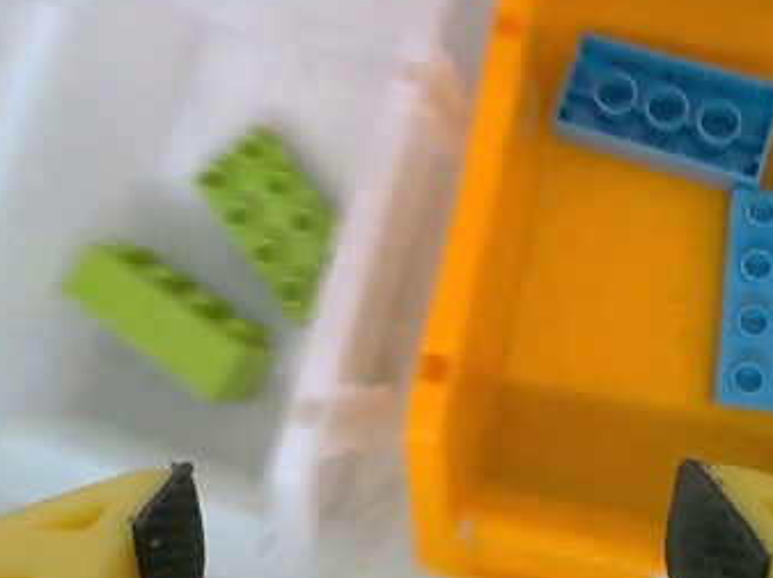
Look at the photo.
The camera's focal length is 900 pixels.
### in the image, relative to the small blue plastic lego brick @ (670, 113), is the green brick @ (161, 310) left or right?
left

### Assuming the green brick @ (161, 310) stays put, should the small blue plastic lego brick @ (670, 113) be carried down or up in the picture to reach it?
down

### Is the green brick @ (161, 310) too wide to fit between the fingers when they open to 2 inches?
nope

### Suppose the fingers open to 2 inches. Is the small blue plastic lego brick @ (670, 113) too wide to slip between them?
nope

